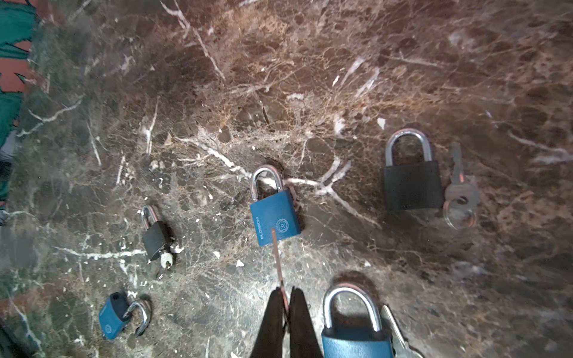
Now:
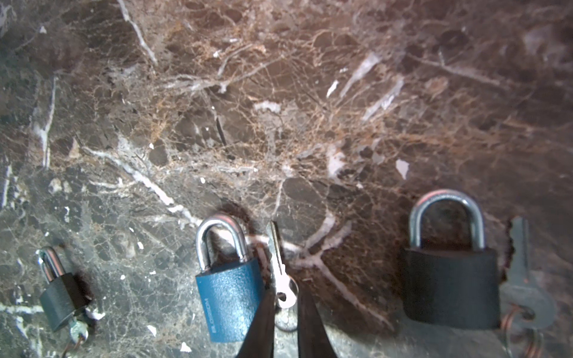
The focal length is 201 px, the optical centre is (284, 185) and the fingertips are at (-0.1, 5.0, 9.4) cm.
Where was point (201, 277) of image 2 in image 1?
[253, 204]
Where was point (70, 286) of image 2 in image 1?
[162, 228]
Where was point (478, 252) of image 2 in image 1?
[427, 161]
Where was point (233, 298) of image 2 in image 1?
[274, 213]
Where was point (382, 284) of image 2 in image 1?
[372, 198]
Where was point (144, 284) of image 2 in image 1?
[212, 222]
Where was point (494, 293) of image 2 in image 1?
[438, 185]
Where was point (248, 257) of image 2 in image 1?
[284, 189]
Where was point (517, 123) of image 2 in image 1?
[449, 87]
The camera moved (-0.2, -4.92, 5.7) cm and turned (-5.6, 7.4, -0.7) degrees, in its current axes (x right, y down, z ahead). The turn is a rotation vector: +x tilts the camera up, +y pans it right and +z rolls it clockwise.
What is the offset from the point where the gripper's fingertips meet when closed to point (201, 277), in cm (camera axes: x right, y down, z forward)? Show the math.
Match in image 1: (253, 204)
Lens distortion: small
Without the rotation = (253, 204) rotated by (5.6, -7.4, 0.7) degrees = (226, 184)
Shift in y = 184 - 277 = -93 px
Pixels from centre = 184 - 185 = -1 px
Depth = (focal length * move down - pixels from centre * move ahead) / shift = (201 * (-4.92) - (-1) * 5.7) / (-93) = (-988.92 - (-5.7)) / (-93) = -983.22 / (-93) = 10.6 cm
Right of the camera ≈ -4.4 cm
Down from the camera ≈ 4.5 cm
Offset = (right, down, depth) - fingertips = (-4.4, 4.5, 10.6) - (-0.1, 5.0, 9.4) = (-4.3, -0.5, 1.2) cm
Is that point where the fingertips would close? maybe
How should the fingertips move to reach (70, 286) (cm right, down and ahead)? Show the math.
Match in image 1: (162, 228)
Lens distortion: small
Without the rotation = (162, 228) rotated by (5.6, -7.4, 0.7) degrees = (125, 209)
Shift in y = 209 - 286 = -77 px
Pixels from centre = 209 - 185 = 24 px
Depth = (focal length * move down - pixels from centre * move ahead) / shift = (201 * (-4.92) - 24 * 5.7) / (-77) = (-988.92 - 136.8) / (-77) = -1125.72 / (-77) = 14.6 cm
Right of the camera ≈ -15.7 cm
Down from the camera ≈ 6.9 cm
Offset = (right, down, depth) - fingertips = (-15.7, 6.9, 14.6) - (-0.1, 5.0, 9.4) = (-15.6, 1.9, 5.2) cm
Is that point where the fingertips would close? no
